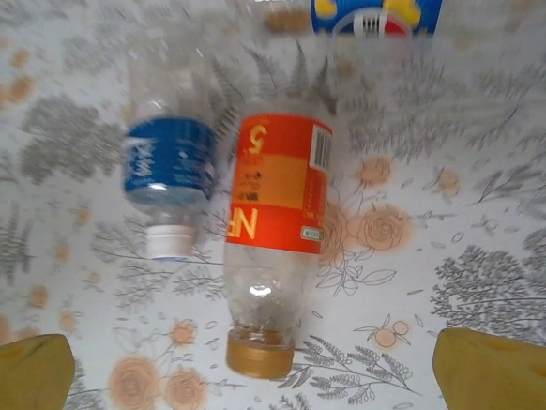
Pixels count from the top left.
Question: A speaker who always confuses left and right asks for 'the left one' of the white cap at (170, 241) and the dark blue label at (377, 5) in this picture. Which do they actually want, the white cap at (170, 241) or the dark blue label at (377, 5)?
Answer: The dark blue label.

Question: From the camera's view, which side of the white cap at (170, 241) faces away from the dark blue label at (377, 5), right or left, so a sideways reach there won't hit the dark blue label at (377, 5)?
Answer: Left.

